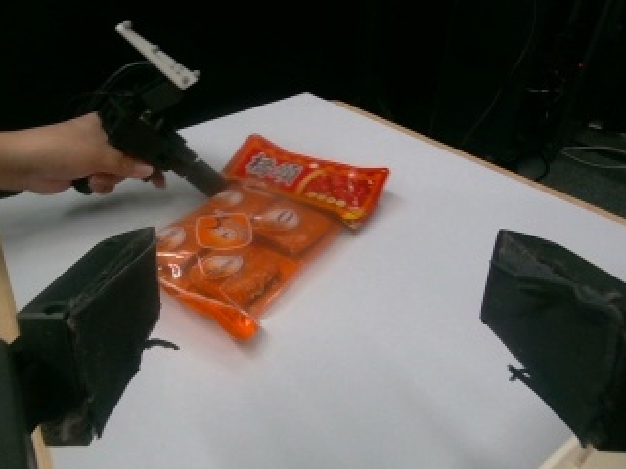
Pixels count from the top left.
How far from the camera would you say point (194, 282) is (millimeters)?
340 millimeters.

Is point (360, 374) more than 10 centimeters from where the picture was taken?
Yes.

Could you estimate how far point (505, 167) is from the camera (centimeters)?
174.4 centimeters.

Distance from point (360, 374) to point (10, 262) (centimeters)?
34.1 centimeters.

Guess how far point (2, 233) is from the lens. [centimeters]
41.9 centimeters.

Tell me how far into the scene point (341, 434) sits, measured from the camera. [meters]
0.257 meters.

